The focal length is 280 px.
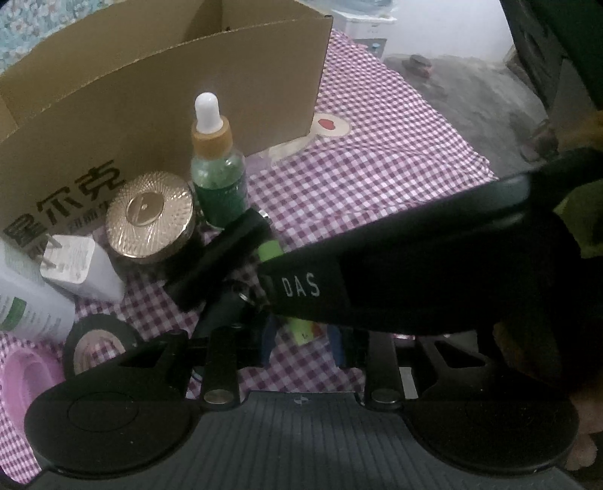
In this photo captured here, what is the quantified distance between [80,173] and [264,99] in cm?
12.0

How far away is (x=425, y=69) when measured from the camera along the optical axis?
114.9 centimetres

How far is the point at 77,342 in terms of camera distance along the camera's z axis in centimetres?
12.3

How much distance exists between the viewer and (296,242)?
0.540 feet

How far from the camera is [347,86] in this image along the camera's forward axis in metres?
0.246

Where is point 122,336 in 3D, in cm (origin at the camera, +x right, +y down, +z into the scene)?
(-10.0, 4.9, 12.9)

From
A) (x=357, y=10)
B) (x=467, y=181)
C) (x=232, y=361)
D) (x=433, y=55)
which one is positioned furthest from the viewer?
(x=433, y=55)

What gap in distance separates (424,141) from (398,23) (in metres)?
1.352

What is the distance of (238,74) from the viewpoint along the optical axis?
13.1 cm

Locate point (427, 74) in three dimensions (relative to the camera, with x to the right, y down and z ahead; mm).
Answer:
(666, -923, 1169)

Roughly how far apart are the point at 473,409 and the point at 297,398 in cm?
4.3

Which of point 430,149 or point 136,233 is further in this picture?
point 430,149

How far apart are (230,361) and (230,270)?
0.076 meters

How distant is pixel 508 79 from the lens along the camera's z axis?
159.3 cm

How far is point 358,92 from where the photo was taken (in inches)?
9.59

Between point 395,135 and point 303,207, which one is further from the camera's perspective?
point 395,135

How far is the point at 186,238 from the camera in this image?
0.410 feet
